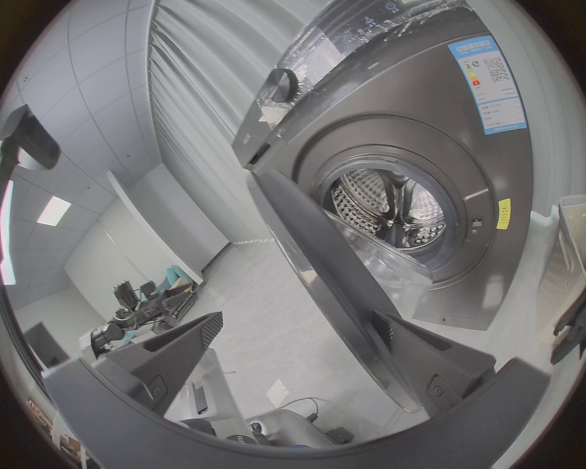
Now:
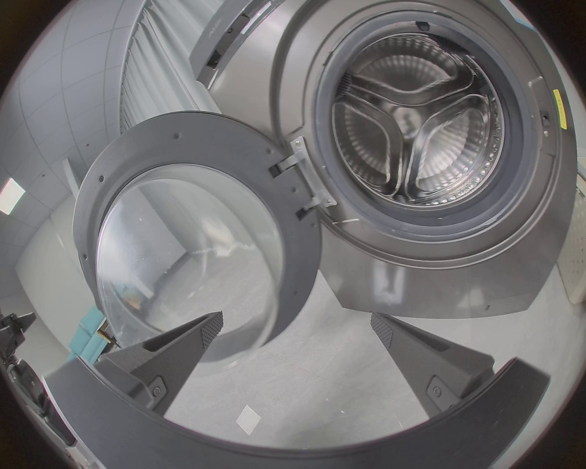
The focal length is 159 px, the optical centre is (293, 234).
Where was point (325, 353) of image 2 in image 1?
[335, 327]
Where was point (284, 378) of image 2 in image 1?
[308, 342]
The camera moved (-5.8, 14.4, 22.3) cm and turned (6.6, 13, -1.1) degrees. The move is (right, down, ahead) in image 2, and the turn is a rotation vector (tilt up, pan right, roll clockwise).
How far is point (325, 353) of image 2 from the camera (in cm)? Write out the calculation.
Match in image 1: (335, 327)
Lens distortion: too large to triangulate
Depth ≈ 42.1 cm
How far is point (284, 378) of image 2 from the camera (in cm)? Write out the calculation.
Match in image 1: (308, 342)
Lens distortion: too large to triangulate
Depth ≈ 40.0 cm
